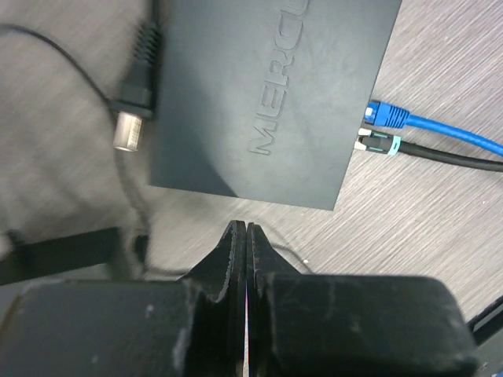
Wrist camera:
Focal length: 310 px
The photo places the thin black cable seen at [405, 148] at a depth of 7 inches.
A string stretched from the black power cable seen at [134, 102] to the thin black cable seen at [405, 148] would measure 6 inches.
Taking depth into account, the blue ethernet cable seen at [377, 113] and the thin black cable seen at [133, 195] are 6 inches apart.
